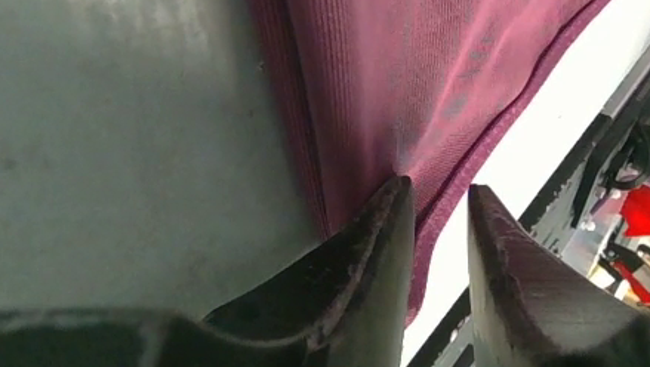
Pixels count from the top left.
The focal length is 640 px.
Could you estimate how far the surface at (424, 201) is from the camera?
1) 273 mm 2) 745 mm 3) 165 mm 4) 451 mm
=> 3)
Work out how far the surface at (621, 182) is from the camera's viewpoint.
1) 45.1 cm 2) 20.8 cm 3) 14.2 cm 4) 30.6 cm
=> 1)
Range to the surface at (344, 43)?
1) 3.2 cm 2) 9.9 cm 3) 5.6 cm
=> 2)
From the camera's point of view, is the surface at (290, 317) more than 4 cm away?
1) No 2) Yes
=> 2)
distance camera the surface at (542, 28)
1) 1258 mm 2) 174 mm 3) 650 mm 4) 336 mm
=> 2)
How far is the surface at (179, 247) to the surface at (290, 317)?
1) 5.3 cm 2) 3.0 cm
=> 2)
